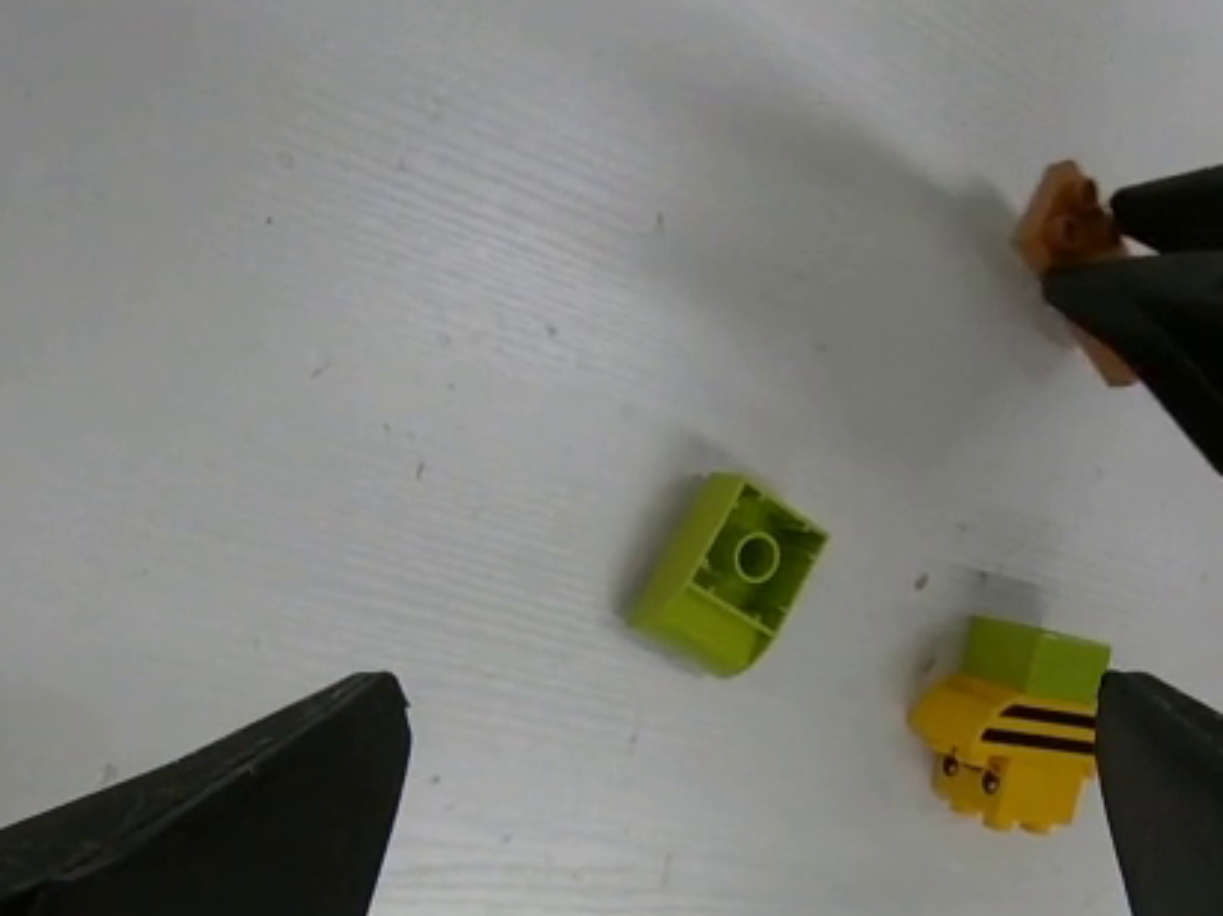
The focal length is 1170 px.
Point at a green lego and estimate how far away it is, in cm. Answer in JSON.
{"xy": [736, 563], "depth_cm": 30.0}
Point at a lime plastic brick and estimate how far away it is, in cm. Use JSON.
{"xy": [1022, 658], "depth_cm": 34.8}
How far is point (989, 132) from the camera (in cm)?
34.9
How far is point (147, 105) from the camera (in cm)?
23.8
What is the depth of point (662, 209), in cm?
29.9
